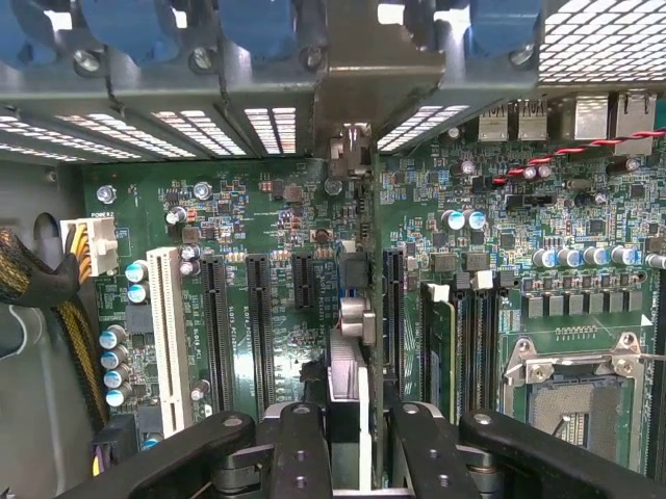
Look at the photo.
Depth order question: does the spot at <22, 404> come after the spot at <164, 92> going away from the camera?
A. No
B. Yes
B. Yes
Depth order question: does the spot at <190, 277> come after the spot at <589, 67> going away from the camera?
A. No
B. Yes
B. Yes
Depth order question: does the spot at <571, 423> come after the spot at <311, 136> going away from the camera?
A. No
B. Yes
B. Yes
